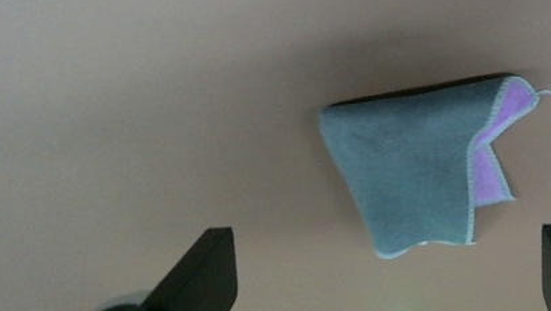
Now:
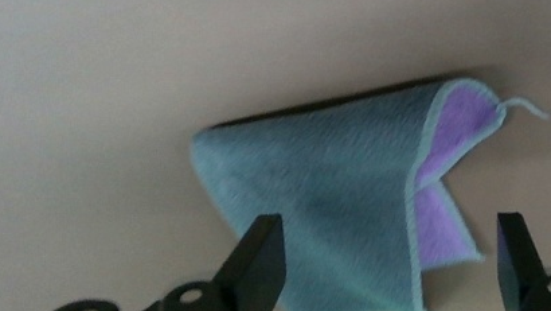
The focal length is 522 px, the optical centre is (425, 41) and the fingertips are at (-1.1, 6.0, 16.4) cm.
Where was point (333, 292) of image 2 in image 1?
[410, 222]
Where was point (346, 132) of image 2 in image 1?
[440, 109]
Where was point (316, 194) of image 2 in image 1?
[415, 150]
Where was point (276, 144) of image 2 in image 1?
[390, 116]
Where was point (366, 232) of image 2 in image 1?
[441, 177]
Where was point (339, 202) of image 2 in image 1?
[427, 156]
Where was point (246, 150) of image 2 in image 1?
[366, 120]
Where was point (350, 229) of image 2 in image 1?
[432, 174]
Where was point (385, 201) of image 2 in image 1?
[454, 157]
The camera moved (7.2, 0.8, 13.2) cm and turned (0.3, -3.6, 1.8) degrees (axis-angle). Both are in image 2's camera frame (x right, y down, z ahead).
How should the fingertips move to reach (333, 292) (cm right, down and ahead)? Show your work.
Match in image 1: (410, 222)
Lens distortion: small
With the camera's turn undone = (410, 222) rotated by (-0.3, 3.6, -1.8) degrees = (449, 225)
Shift in x = 449 − 333 = 116 px
Pixels from centre = 449 − 425 = 24 px
Depth = (focal length × move right − pixels from centre × move ahead) / shift = (522 × 7.2 − 24 × 13.2) / 116 = (3758.4 − 316.8) / 116 = 3441.6 / 116 = 29.7 cm
Right of the camera = (x − centre x) × depth / focal length = (333 − 425) × 29.7 / 522 = -5.2 cm
Down from the camera = (y − centre y) × depth / focal length = (292 − 41) × 29.7 / 522 = 14.3 cm
From the fingertips = (right, down, depth) − fingertips = (-5.2, 14.3, 29.7) − (-1.1, 6.0, 16.4) = (-4.1, 8.3, 13.3) cm
Between the fingers? no
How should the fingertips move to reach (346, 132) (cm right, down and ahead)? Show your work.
Match in image 1: (440, 109)
Lens distortion: small
With the camera's turn undone = (440, 109) rotated by (-0.3, 3.6, -1.8) degrees = (475, 111)
Shift in x = 475 − 346 = 129 px
Pixels from centre = 475 − 425 = 50 px
Depth = (focal length × move right − pixels from centre × move ahead) / shift = (522 × 7.2 − 50 × 13.2) / 129 = (3758.4 − 660) / 129 = 3098.4 / 129 = 24.0 cm
Right of the camera = (x − centre x) × depth / focal length = (346 − 425) × 24.0 / 522 = -3.6 cm
Down from the camera = (y − centre y) × depth / focal length = (132 − 41) × 24.0 / 522 = 4.2 cm
From the fingertips = (right, down, depth) − fingertips = (-3.6, 4.2, 24.0) − (-1.1, 6.0, 16.4) = (-2.5, -1.8, 7.6) cm
Between the fingers? no
